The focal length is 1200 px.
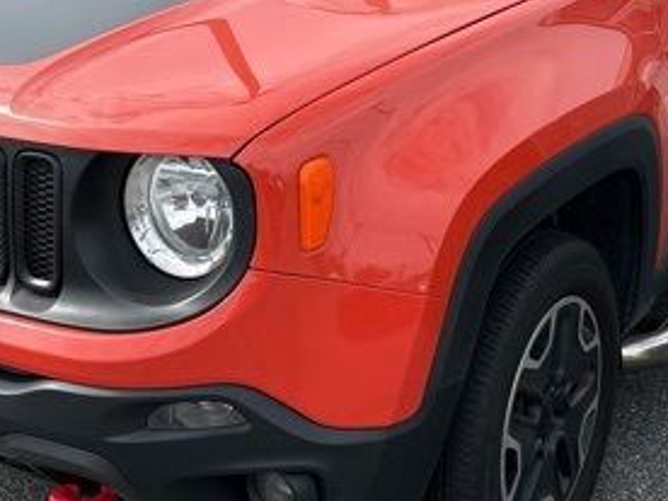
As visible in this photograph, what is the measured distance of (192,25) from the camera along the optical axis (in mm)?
2337

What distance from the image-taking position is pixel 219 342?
1928 millimetres

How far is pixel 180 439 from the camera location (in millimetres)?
1986

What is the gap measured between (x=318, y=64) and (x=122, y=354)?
60 cm

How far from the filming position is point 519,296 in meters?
2.30

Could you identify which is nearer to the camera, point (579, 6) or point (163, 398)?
point (163, 398)

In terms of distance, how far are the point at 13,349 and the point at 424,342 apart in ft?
2.31

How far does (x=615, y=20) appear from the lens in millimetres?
2602

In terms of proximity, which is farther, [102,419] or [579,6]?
[579,6]

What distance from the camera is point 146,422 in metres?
1.99

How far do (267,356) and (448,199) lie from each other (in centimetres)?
42

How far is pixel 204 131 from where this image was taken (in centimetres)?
191

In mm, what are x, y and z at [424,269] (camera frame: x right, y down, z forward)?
(152, 33, 2023)

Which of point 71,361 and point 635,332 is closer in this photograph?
point 71,361

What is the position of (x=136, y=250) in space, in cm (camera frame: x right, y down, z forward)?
(-34, 0, 203)

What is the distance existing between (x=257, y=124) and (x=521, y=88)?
23.9 inches

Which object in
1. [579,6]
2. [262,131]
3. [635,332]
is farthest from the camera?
[635,332]

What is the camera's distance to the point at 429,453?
7.01 feet

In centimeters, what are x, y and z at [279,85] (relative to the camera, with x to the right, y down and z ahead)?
(-9, -28, 201)

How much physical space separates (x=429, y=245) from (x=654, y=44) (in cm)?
101

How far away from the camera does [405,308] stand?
6.60ft

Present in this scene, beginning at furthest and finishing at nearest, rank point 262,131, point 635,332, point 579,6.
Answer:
1. point 635,332
2. point 579,6
3. point 262,131

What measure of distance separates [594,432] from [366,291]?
1.02m
